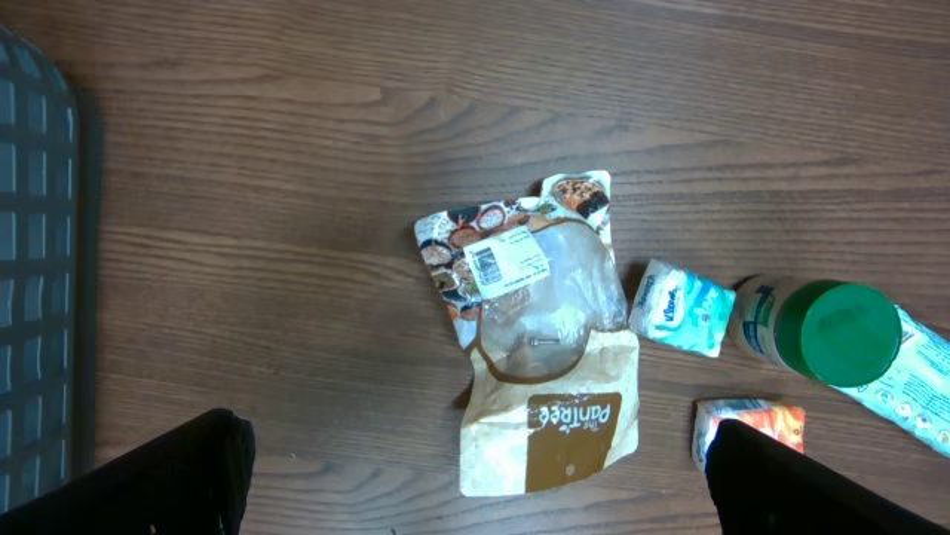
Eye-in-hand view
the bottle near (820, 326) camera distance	11.6 in
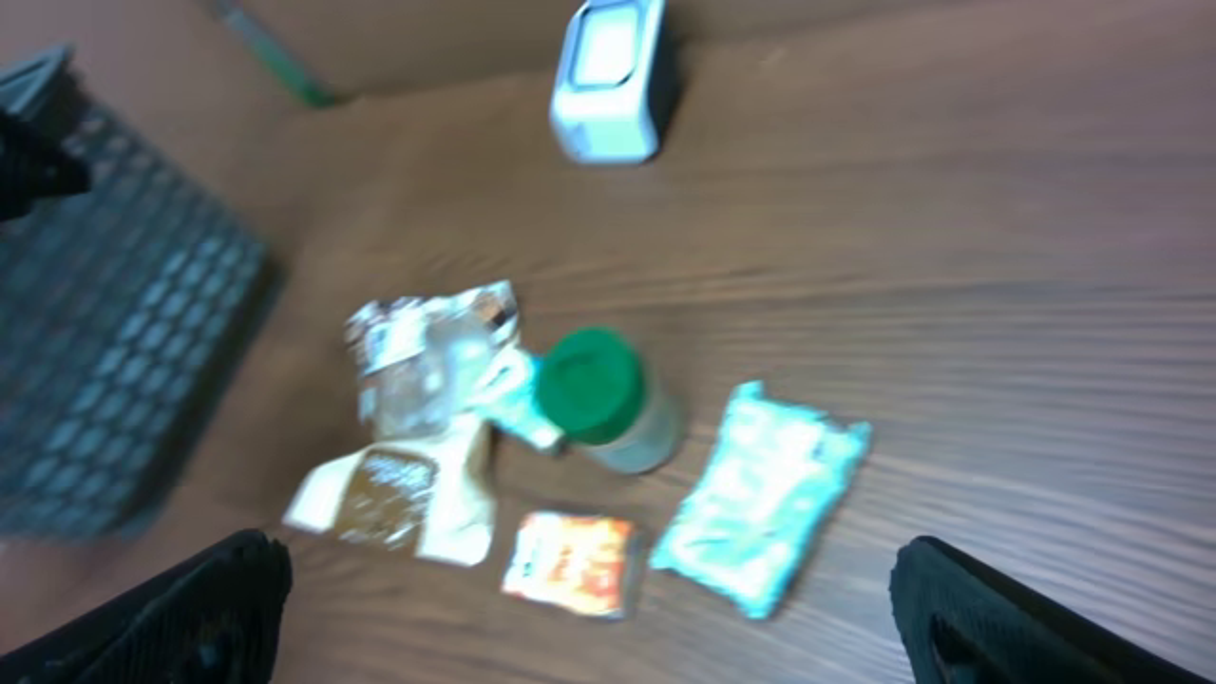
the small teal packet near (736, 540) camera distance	13.0 in
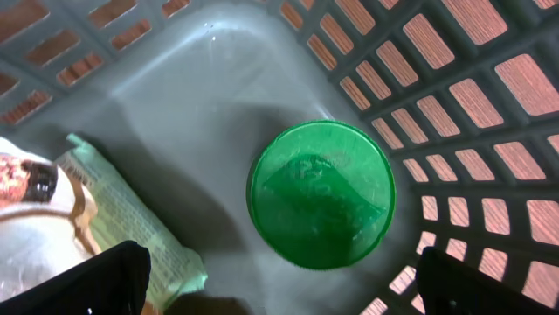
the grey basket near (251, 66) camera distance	8.1 in
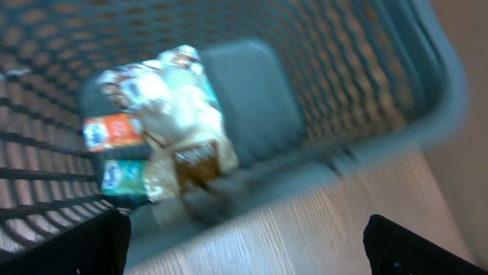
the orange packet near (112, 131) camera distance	14.4 in
